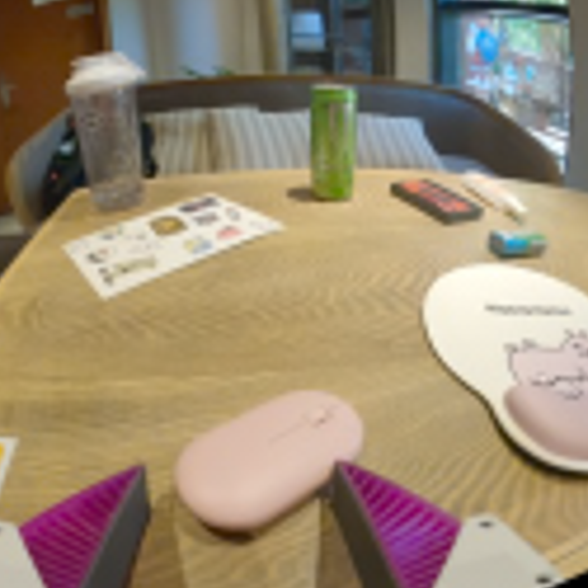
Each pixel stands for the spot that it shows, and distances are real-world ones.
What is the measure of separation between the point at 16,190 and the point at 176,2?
2.13 meters

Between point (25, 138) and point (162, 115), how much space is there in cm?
197.0

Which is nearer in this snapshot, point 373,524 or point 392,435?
point 373,524

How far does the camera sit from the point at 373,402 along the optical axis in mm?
246

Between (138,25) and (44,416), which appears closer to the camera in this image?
(44,416)

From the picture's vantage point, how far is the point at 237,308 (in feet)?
1.07

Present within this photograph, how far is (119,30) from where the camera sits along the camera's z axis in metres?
2.24

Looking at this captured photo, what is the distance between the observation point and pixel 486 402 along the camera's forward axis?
24.4 centimetres

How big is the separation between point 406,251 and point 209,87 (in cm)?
136.0

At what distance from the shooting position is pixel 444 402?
0.25 meters

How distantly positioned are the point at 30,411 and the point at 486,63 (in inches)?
97.60

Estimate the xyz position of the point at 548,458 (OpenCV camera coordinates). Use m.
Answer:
(0.157, 0.093, 0.195)

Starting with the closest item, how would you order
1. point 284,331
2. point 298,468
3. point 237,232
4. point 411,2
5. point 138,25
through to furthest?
point 298,468 → point 284,331 → point 237,232 → point 411,2 → point 138,25

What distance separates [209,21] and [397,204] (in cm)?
266.1

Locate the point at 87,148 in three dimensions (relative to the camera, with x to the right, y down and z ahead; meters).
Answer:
(-0.256, -0.191, 0.453)

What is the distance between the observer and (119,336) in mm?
294

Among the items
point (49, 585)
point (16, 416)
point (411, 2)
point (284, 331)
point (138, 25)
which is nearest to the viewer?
point (49, 585)

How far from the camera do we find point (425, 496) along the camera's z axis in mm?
190

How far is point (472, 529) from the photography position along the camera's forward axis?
9.5 cm

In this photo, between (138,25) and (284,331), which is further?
(138,25)

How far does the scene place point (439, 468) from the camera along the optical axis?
205 millimetres

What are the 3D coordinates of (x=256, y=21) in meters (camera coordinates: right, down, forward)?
(-0.187, -1.946, 2.449)

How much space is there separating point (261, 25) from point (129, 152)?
256.2cm
